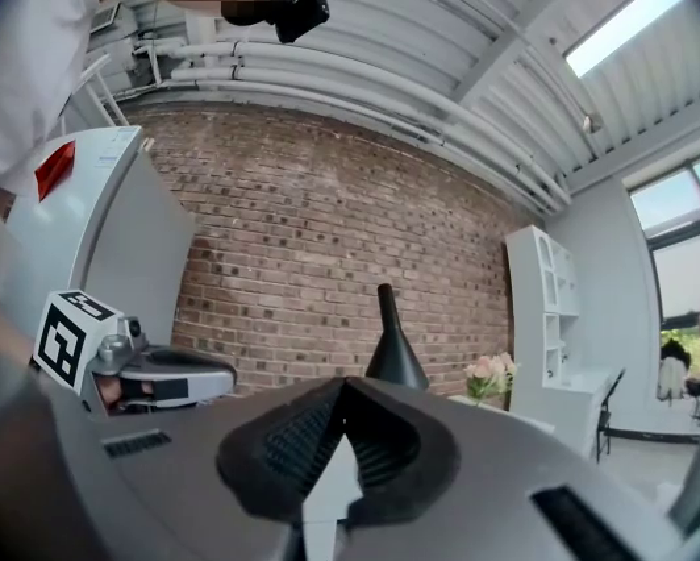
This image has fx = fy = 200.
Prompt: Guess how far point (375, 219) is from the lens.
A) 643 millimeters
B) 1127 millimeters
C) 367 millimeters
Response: B

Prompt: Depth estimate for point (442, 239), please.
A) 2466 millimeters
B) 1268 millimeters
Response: B

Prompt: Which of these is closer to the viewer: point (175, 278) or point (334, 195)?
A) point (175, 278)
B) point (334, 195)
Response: A

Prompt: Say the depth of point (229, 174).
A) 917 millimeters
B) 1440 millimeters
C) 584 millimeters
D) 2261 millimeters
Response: A

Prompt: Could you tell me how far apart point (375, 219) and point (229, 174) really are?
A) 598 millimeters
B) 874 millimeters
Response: B

